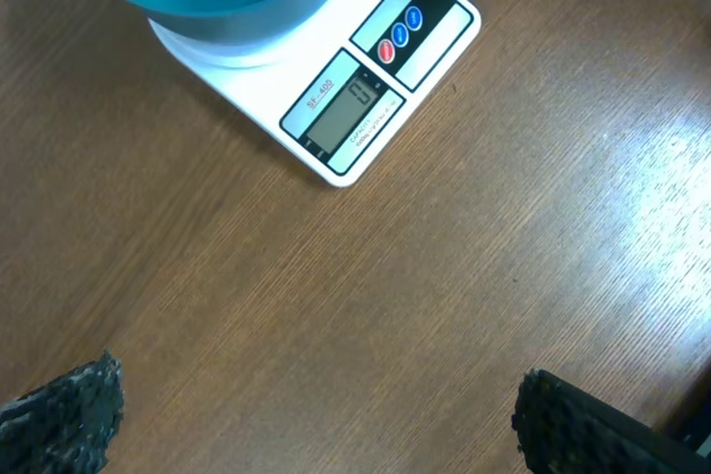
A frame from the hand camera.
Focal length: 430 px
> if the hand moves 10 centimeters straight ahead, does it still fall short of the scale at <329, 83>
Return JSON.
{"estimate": true}
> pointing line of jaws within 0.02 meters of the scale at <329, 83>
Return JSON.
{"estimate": false}
